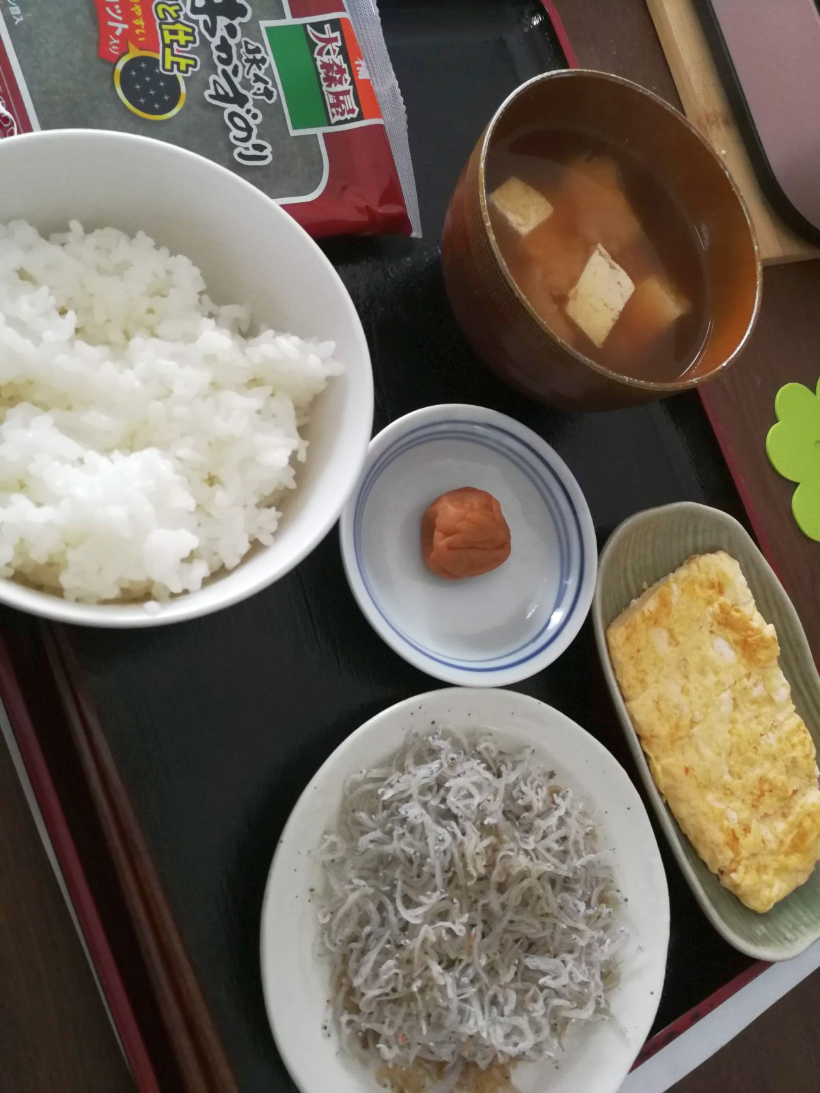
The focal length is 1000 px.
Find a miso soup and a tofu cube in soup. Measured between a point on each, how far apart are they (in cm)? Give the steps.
Miso soup: pixel (600, 251), depth ≈ 31.9 cm
Tofu cube in soup: pixel (599, 296), depth ≈ 31.3 cm
Offset in the image plane ≈ 1.6 cm
Depth offset = 31.9 - 31.3 = 0.6 cm
Total distance = √(offset in the image plane² + depth offset²) = √(1.6² + 0.6²) = 1.7 cm
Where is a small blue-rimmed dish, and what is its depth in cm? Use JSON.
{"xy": [489, 602], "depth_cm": 31.4}
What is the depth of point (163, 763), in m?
0.262
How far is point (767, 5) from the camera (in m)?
0.395
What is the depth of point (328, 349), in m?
0.253
